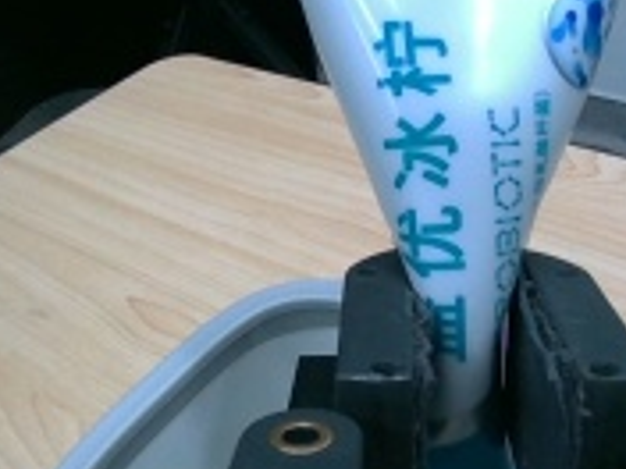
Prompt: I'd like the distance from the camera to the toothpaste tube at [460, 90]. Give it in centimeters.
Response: 8.1 centimeters.

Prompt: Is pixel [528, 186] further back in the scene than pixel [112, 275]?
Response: No.

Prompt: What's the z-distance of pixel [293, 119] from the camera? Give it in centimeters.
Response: 43.5 centimeters.

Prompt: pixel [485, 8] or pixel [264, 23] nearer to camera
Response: Pixel [485, 8].

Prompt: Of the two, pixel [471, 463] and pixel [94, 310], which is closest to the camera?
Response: Pixel [471, 463].

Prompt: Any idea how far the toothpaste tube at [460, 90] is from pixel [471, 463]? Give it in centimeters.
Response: 4.5 centimeters.

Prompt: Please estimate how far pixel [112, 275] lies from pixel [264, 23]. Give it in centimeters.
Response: 126.1 centimeters.

